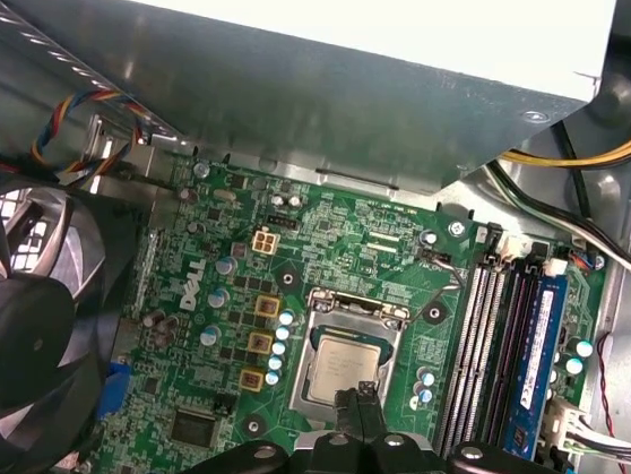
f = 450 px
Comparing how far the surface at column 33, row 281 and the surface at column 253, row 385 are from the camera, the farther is the surface at column 253, row 385.
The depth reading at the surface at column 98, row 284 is eighteen centimetres.
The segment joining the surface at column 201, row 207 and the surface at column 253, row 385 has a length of nine centimetres.
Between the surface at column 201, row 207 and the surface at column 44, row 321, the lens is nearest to the surface at column 44, row 321.
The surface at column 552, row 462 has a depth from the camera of twenty centimetres.
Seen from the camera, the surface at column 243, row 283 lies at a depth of twenty-three centimetres.
